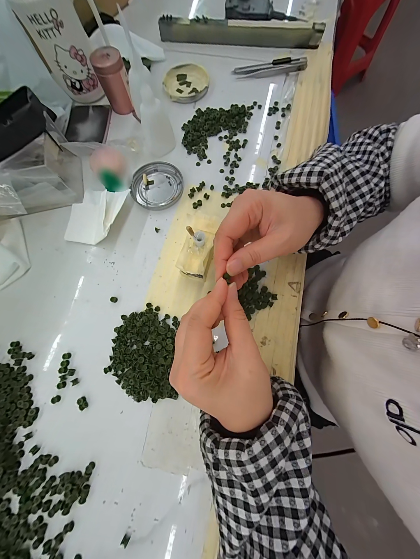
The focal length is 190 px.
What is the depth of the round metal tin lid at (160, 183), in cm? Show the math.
Opposite edges: (130, 186), (183, 186)
Real size ≈ 8.1 cm
Size in pixels = 183 - 130 = 53 px
Depth = focal length * real size / size in pixels = 190 * 8.1 / 53 = 29.0 cm
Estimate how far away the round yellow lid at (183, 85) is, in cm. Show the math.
Opposite edges: (162, 83), (209, 83)
Real size ≈ 8.2 cm
Size in pixels = 209 - 162 = 47 px
Depth = focal length * real size / size in pixels = 190 * 8.2 / 47 = 33.1 cm
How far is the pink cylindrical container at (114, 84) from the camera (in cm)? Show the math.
Opposite edges: (101, 47), (126, 114)
Real size ≈ 11.4 cm
Size in pixels = sqrt((126 - 101)^2 + (114 - 47)^2) = 72 px
Depth = focal length * real size / size in pixels = 190 * 11.4 / 72 = 30.1 cm
